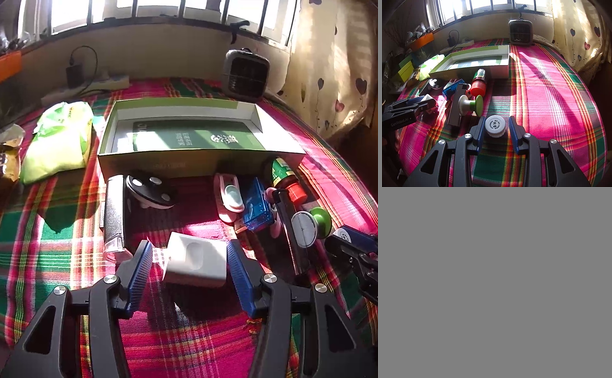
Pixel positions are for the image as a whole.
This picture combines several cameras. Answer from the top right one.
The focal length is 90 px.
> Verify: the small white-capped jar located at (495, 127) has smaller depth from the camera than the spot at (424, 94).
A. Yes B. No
A
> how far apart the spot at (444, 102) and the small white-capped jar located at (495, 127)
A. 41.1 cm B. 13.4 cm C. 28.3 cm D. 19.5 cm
B
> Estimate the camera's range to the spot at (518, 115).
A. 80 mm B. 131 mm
B
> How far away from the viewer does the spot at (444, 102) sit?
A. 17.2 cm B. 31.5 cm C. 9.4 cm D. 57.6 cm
A
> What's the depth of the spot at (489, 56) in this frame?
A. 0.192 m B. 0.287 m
B
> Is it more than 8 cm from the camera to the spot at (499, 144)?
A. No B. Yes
B
